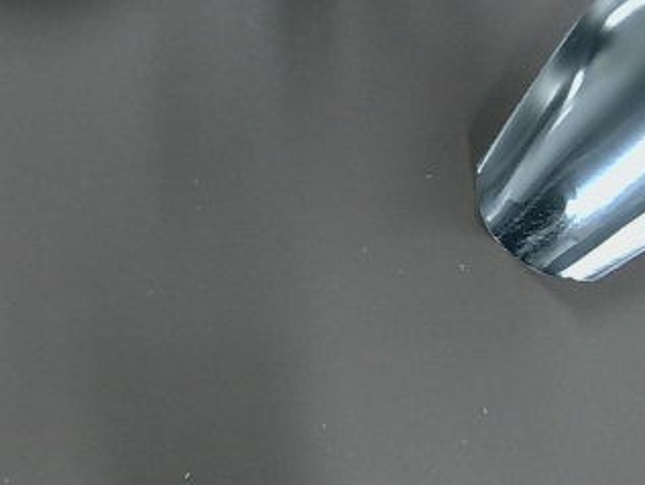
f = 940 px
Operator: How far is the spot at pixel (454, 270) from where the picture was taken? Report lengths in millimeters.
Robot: About 417 mm.
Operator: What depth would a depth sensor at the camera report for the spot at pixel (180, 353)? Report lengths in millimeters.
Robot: About 421 mm.
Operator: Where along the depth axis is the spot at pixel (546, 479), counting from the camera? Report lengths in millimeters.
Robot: About 407 mm.
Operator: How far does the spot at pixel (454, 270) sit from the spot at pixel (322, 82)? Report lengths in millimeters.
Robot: About 104 mm.
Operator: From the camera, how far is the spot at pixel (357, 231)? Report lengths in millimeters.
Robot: About 421 mm.
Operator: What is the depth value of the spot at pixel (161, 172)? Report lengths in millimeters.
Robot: About 428 mm.
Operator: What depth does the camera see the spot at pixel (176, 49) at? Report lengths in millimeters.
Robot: About 433 mm.
